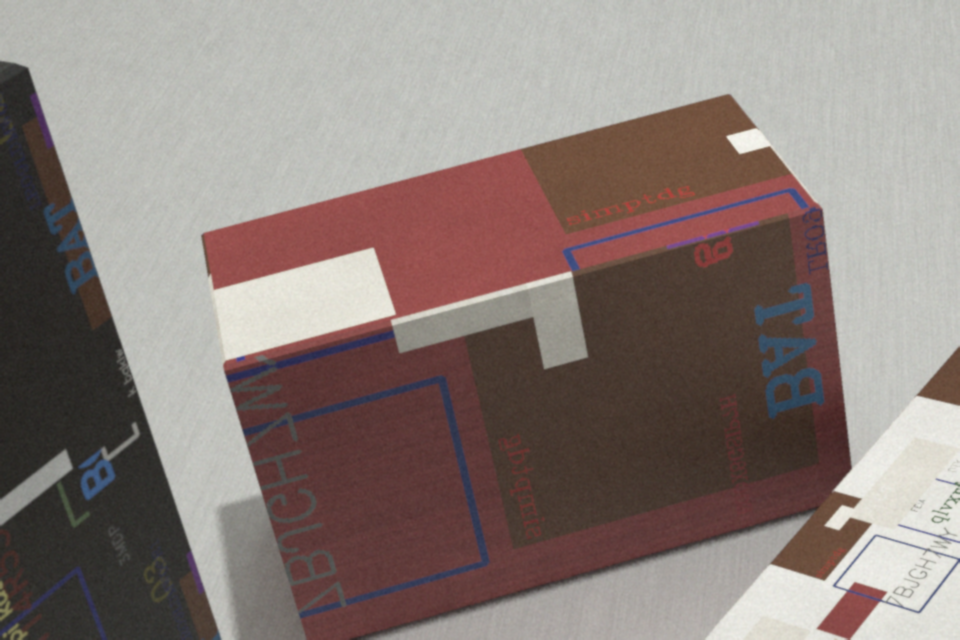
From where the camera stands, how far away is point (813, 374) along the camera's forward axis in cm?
41.8

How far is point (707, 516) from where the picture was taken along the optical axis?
43.1 cm

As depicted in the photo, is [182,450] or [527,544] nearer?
[527,544]

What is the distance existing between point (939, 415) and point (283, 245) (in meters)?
0.15

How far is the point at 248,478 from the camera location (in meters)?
0.49

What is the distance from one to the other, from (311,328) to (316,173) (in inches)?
9.42

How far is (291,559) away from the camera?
1.359 feet

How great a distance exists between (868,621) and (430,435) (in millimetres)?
97

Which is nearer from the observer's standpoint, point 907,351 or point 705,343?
point 705,343

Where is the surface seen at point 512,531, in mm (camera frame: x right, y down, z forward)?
(7, 46, 422)

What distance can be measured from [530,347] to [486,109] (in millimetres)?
256

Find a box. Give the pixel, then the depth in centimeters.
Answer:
[532,365], 40.3 centimeters

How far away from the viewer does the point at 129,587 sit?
0.23 metres

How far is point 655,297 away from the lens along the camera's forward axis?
1.314 feet

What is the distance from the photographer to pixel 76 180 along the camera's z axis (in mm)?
659

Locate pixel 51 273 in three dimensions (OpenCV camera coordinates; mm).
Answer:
(-47, -5, 215)

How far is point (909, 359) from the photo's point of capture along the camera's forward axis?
1.569ft

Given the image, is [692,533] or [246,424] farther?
[692,533]
